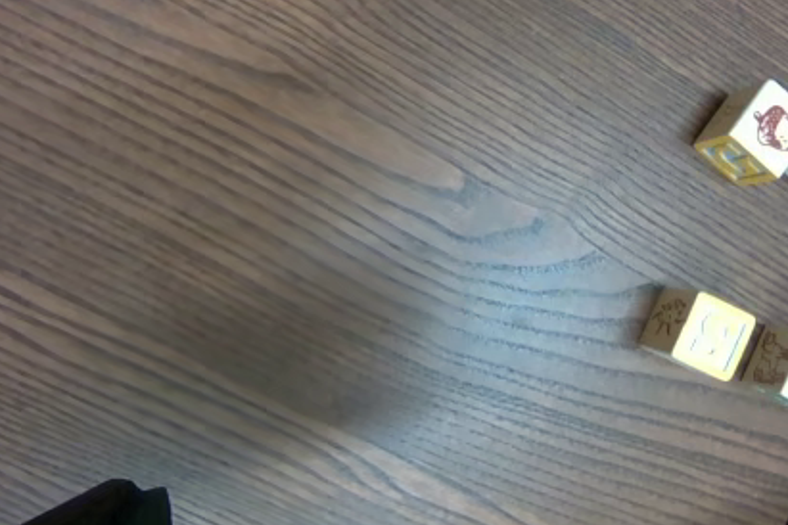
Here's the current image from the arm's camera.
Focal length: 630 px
Operator: From this photo, how wide is the yellow cube seen at (700, 332), in meters? No need to be exact.
Robot: 0.04 meters
Operator: How far into the scene is the yellow cube seen at (700, 332), counting from the camera, in meters? No need to be exact.
Robot: 0.26 meters
